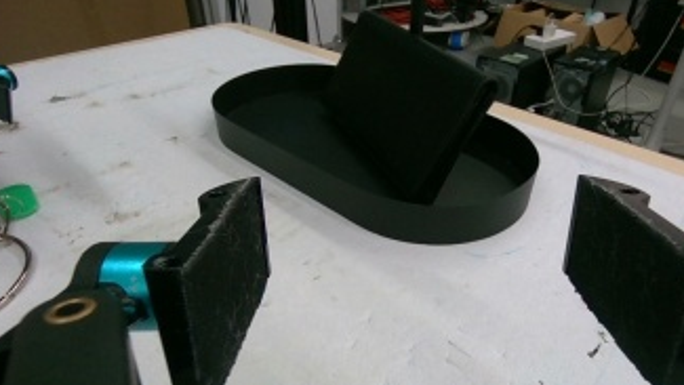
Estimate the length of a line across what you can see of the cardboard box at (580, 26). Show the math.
Actual size ≈ 64.6 cm
Endpoints: (500, 21), (630, 30)
Size in pixels = sqrt((630 - 500)^2 + (30 - 21)^2) = 130 px
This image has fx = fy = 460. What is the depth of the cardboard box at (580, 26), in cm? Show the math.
Depth = focal length * actual size / size in pixels = 460 * 64.6 / 130 = 228.6 cm
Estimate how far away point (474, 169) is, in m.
0.366
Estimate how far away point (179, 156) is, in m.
0.372
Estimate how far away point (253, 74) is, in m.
0.445
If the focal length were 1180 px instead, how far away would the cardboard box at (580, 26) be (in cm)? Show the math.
Depth = focal length * actual size / size in pixels = 1180 * 64.6 / 130 = 586.4 cm
